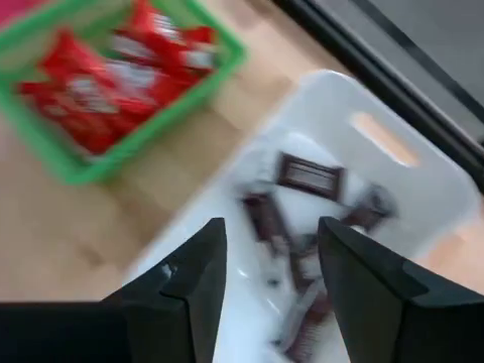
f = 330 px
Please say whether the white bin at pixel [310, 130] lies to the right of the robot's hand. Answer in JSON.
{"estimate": true}
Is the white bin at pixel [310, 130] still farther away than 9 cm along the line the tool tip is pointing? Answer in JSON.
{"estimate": true}
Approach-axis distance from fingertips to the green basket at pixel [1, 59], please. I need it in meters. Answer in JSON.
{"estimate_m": 0.133}
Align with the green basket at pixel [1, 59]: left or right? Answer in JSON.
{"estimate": "left"}
